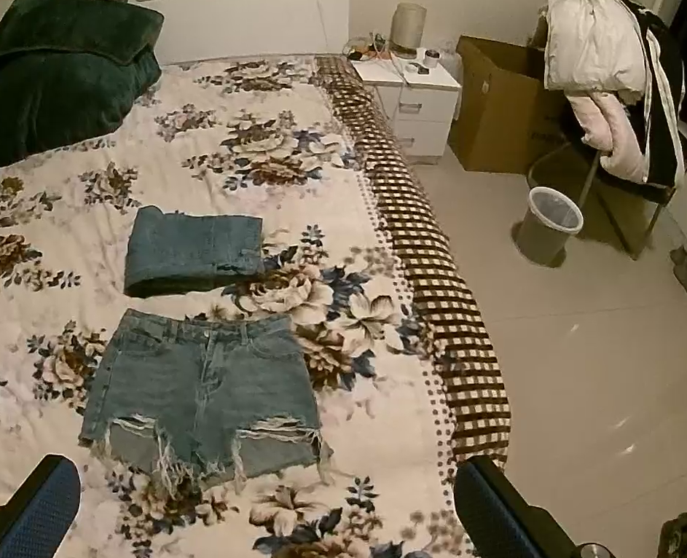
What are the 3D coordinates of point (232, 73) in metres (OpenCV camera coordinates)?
(-0.411, -0.835, 1.619)

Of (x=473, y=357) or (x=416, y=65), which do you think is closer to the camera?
(x=473, y=357)

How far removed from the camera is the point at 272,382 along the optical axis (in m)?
0.783

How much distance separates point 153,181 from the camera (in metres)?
1.133

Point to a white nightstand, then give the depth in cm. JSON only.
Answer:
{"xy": [413, 100], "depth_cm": 185.2}

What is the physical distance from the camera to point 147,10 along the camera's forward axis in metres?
1.441

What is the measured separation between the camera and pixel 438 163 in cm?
219.5

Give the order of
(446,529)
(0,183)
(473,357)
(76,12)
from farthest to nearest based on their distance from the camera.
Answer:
(76,12) → (0,183) → (473,357) → (446,529)

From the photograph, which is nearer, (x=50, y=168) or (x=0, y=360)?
(x=0, y=360)

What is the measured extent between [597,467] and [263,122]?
63.38 inches

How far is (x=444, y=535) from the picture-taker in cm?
67.9

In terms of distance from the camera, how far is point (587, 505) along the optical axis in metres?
1.181

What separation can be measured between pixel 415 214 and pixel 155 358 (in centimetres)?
72.0

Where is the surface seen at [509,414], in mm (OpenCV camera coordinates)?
(341, 259, 824)

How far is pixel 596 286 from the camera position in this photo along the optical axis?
182.1 cm

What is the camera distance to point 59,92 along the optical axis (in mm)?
1160

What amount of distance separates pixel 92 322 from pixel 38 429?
0.256m

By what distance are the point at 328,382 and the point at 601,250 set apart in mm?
1818
